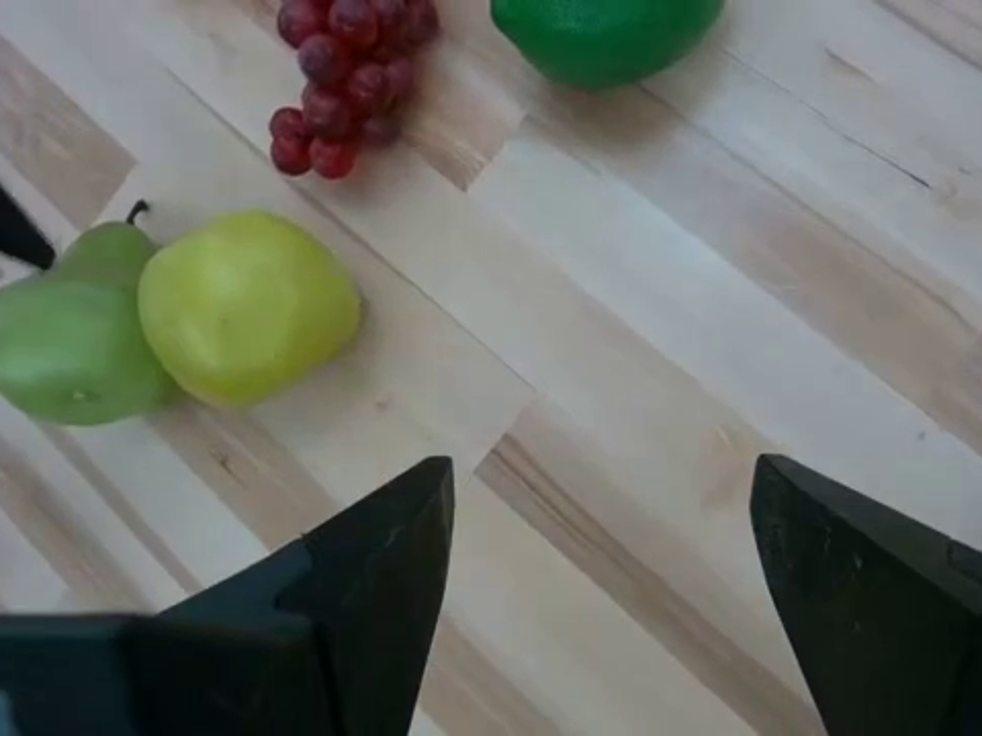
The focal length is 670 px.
Hey, can you tell me if the green apple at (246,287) is narrower than 3 centimeters? Answer in JSON.

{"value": false}

In the camera view, which way is the green fruit at (598,43) from the green apple: left or right? Answer in JSON.

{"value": "right"}

with the green fruit at (598,43) as reference, is the green apple up or down in the image
Answer in JSON.

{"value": "down"}

